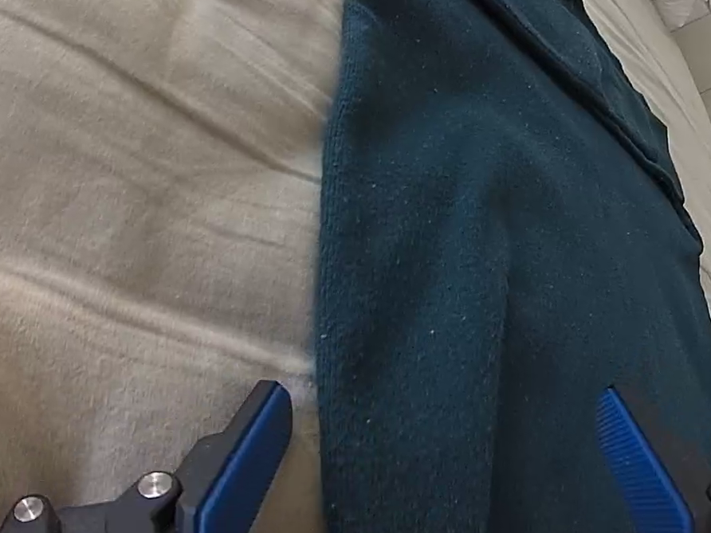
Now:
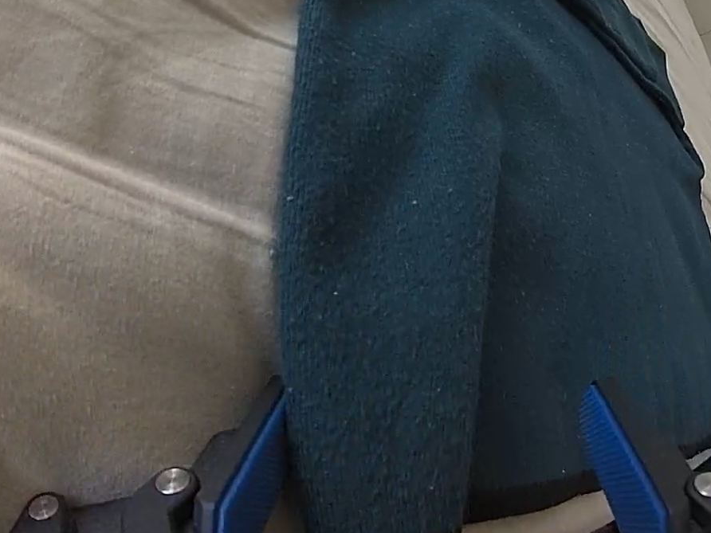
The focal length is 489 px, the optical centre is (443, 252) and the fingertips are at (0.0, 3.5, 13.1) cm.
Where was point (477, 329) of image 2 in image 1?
[489, 446]
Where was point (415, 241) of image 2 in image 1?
[434, 369]
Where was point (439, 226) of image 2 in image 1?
[455, 354]
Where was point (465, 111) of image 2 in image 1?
[476, 235]
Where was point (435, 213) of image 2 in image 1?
[451, 342]
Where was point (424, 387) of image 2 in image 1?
[445, 500]
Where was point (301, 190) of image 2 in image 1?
[333, 329]
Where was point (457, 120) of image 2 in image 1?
[468, 245]
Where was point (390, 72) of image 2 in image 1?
[408, 202]
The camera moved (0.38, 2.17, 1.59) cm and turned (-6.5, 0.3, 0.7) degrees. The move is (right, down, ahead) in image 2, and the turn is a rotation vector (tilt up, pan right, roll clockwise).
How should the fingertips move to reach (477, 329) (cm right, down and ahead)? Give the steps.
Match in image 1: (489, 446)
Lens distortion: too large to triangulate
Depth by eye ≈ 12.8 cm
Right of the camera = (x - centre x) × depth / focal length = (477 - 443) × 12.8 / 489 = 0.9 cm
Down from the camera = (y - centre y) × depth / focal length = (329 - 252) × 12.8 / 489 = 2.0 cm
From the fingertips = (right, down, depth) - fingertips = (0.9, 2.0, 12.8) - (0.0, 3.5, 13.1) = (0.9, -1.5, -0.3) cm
Between the fingers? maybe
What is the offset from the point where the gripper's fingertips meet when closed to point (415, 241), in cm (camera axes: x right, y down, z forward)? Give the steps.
Match in image 1: (434, 369)
Lens distortion: small
Without the rotation = (434, 369) rotated by (6.5, -0.3, -0.7) degrees = (433, 312)
Shift in y = 312 - 241 = 71 px
Pixels from centre = 312 - 252 = 60 px
Depth = (focal length × move down - pixels from centre × move ahead) / shift = (489 × 2.17 - 60 × 1.59) / 71 = (1061.13 - 95.4) / 71 = 965.73 / 71 = 13.6 cm
Right of the camera = (x - centre x) × depth / focal length = (415 - 443) × 13.6 / 489 = -0.8 cm
Down from the camera = (y - centre y) × depth / focal length = (241 - 252) × 13.6 / 489 = -0.3 cm
From the fingertips = (right, down, depth) - fingertips = (-0.8, -0.3, 13.6) - (0.0, 3.5, 13.1) = (-0.8, -3.8, 0.5) cm
Between the fingers? no
